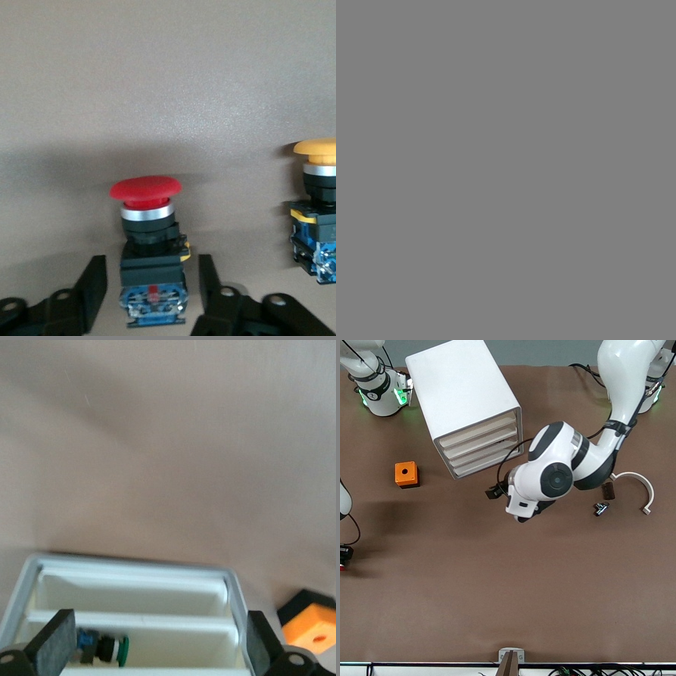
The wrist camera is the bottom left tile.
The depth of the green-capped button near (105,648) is 34.8 cm.
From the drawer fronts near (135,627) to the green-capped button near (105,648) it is 4.4 cm.
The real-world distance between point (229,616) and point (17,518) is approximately 30.0 cm.
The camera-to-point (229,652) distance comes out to 36.8 cm.
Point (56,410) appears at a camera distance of 28.5 cm.
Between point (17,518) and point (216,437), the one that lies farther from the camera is point (17,518).
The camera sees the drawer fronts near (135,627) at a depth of 34.8 cm.
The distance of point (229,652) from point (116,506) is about 23.5 cm.
